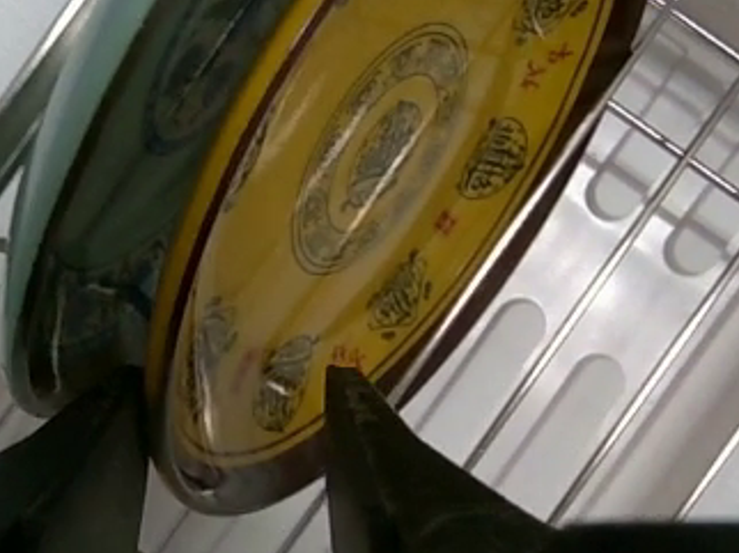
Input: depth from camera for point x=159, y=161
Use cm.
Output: 11.6 centimetres or so.
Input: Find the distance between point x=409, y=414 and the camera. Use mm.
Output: Looks like 266 millimetres.
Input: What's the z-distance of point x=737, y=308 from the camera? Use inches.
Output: Close to 11.1 inches.
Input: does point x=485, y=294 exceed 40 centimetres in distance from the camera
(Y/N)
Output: N.
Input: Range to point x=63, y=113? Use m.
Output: I'd say 0.100 metres.
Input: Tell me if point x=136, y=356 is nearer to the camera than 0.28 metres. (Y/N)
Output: Y.
